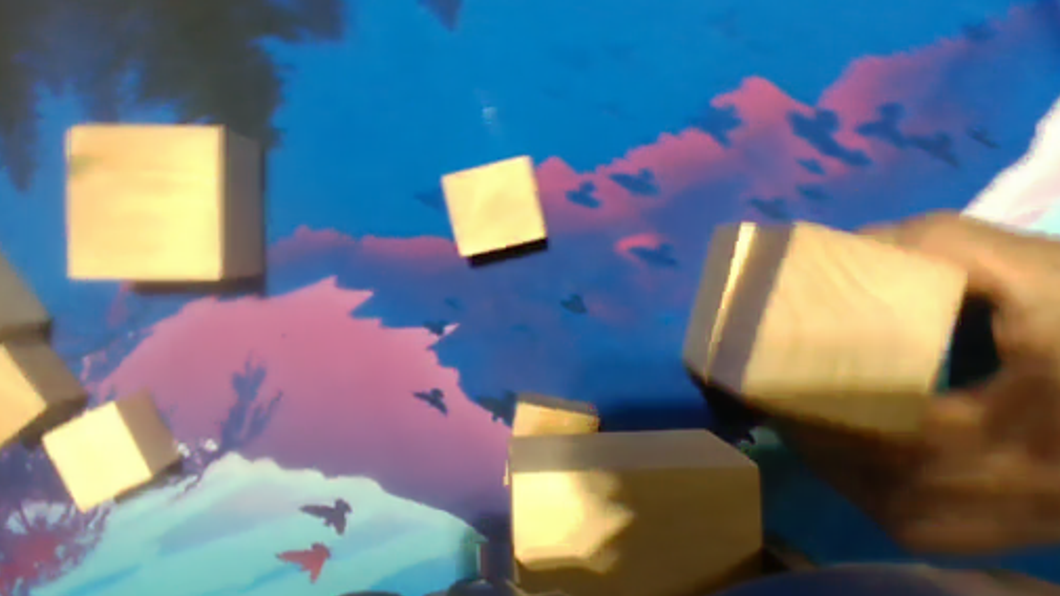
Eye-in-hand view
depth reading for the cube at (164, 179): 309 millimetres
breadth of the cube at (164, 179): 65 millimetres
